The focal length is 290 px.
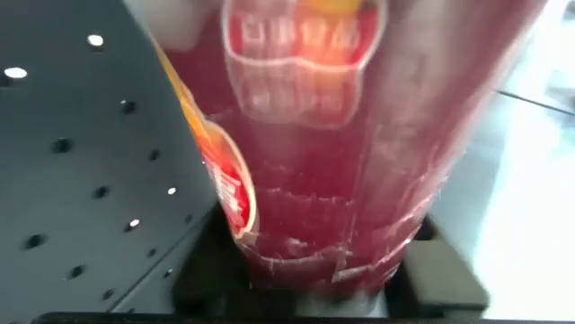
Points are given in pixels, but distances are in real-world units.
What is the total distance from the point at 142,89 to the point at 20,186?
0.051m

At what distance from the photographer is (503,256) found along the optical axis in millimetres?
233

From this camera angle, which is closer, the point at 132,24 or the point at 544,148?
the point at 132,24

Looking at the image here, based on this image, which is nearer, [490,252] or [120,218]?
[120,218]

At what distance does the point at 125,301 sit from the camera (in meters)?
0.155

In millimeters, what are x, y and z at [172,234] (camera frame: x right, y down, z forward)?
(-65, 39, 166)

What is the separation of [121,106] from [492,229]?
0.284 m

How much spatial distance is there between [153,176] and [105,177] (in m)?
0.023

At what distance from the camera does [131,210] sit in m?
0.135

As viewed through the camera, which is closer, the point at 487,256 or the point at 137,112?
the point at 137,112

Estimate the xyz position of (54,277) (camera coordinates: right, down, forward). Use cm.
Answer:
(-9.3, 4.5, 11.6)

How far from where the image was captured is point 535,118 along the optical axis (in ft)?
1.186

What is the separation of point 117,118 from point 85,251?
58 mm

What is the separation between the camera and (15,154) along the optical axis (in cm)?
8.9

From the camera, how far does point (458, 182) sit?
0.943 feet

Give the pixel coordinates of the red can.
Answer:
[341,153]

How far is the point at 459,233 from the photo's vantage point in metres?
0.247

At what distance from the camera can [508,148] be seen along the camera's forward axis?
325 mm
